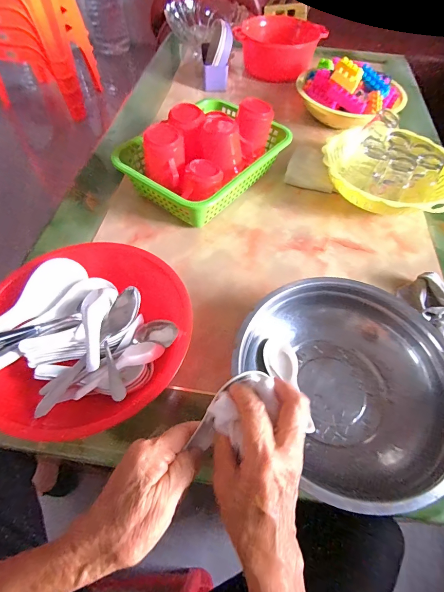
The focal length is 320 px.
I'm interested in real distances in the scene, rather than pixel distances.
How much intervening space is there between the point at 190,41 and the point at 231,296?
0.819 metres

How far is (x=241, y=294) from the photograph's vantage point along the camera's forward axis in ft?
1.650

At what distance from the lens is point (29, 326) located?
377 millimetres

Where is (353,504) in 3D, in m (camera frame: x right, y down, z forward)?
(0.119, 0.190, 0.290)

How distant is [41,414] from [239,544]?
24.9 centimetres

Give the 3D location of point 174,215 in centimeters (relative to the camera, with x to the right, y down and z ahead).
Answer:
(-8.4, -14.5, 57.3)

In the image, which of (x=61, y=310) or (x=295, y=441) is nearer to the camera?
(x=295, y=441)

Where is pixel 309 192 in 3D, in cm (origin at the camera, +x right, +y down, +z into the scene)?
(17.4, -20.6, 63.9)

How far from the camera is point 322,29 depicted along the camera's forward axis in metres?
0.879

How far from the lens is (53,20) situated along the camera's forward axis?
1311 mm

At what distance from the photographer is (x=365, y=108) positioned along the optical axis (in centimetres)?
70.2

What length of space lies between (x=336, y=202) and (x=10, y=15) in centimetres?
172.6

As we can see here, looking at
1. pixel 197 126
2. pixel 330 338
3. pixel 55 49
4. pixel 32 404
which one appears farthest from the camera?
pixel 55 49

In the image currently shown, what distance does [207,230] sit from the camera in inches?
22.40

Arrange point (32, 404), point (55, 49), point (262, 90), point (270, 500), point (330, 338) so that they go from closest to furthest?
point (270, 500) < point (32, 404) < point (330, 338) < point (262, 90) < point (55, 49)

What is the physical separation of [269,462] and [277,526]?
45 millimetres

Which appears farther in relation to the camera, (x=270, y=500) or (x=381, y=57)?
(x=381, y=57)

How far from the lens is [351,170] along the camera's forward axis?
642 millimetres

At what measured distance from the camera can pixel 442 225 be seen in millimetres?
583

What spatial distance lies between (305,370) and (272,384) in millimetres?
177

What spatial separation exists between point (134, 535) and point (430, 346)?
1.236 ft

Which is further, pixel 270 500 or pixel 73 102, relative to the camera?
pixel 73 102

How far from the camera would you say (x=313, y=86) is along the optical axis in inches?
29.12
